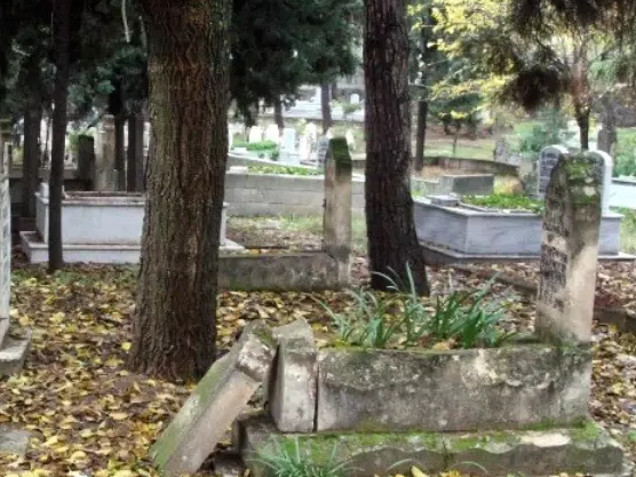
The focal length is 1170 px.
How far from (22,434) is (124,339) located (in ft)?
8.19

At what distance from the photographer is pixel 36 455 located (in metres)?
6.36

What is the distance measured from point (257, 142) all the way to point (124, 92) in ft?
66.2

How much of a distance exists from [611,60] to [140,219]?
1140 centimetres

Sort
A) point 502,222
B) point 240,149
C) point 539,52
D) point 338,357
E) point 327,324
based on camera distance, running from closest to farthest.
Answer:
point 338,357, point 327,324, point 539,52, point 502,222, point 240,149

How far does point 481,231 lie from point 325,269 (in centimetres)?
471

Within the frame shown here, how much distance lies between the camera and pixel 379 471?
629cm

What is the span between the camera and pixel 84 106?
80.4 feet

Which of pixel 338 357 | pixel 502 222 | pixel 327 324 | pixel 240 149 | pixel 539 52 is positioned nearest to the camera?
pixel 338 357

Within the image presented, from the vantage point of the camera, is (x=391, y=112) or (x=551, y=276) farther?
(x=391, y=112)

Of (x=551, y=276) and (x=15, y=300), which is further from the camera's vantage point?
(x=15, y=300)

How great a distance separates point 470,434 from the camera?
651 centimetres

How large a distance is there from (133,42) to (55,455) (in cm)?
1122

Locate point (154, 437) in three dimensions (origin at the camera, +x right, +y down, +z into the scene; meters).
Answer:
(-0.95, 1.16, 6.74)

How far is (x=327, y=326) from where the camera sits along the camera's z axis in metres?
9.85

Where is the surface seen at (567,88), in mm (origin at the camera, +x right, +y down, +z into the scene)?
(2774, -1680, 13420)

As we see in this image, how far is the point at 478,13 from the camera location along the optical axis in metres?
26.0

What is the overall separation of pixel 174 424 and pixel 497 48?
26.5 feet

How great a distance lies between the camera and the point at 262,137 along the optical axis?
39249 mm

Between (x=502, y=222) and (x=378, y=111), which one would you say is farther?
(x=502, y=222)

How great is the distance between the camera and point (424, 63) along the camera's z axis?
36.3 meters

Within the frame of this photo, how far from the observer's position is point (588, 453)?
6.55 metres

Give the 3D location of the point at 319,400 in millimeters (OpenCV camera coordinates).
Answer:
(5, 869, 6283)
